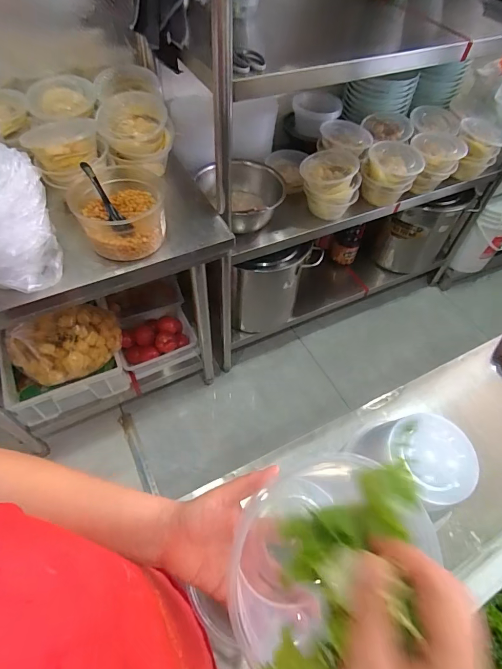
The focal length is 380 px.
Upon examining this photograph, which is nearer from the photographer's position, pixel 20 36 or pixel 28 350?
pixel 28 350

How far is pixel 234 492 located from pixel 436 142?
134.2cm

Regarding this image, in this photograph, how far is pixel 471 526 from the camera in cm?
65.5

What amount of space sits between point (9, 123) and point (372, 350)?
1653 mm

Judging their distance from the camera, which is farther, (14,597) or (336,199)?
(336,199)

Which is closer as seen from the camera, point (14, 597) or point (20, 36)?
point (14, 597)

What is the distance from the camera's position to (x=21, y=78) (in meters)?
1.02

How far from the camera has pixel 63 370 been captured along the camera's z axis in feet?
3.70

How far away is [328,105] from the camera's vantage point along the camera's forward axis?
1.44 metres

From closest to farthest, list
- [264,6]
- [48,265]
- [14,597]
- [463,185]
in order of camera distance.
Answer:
[14,597]
[48,265]
[264,6]
[463,185]

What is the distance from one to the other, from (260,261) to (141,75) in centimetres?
60.5

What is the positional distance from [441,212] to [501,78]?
54.8 centimetres

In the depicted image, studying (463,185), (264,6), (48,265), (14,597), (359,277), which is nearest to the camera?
(14,597)

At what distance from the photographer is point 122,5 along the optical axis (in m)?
1.03

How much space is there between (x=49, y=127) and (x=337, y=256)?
1195 millimetres

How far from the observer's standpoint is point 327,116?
132.9 centimetres

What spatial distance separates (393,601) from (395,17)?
1.44 metres

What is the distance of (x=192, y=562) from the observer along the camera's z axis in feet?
1.19

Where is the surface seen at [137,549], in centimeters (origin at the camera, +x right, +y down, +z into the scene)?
(-10.6, 20.1, 36.0)

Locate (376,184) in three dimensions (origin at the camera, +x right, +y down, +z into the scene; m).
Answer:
(0.406, -0.484, 1.242)

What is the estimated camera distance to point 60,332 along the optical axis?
3.694 ft

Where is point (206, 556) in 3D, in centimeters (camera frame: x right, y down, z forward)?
(-4.2, 20.8, 36.1)

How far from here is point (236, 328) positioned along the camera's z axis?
153.2 centimetres
